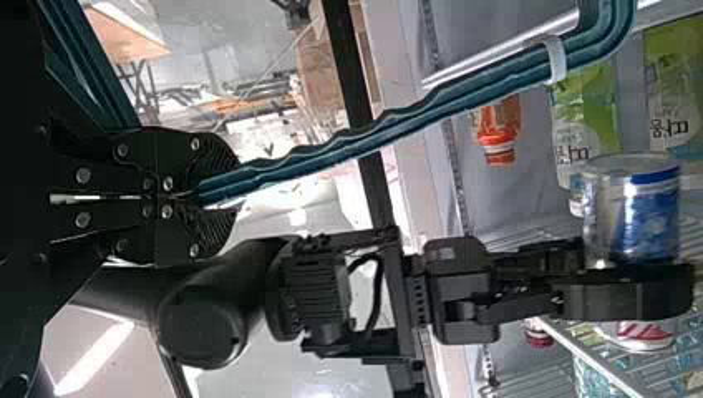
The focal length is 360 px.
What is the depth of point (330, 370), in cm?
74.6
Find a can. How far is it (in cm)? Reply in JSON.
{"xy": [630, 179], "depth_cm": 22.3}
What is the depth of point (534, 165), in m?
0.608
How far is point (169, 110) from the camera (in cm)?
64.1
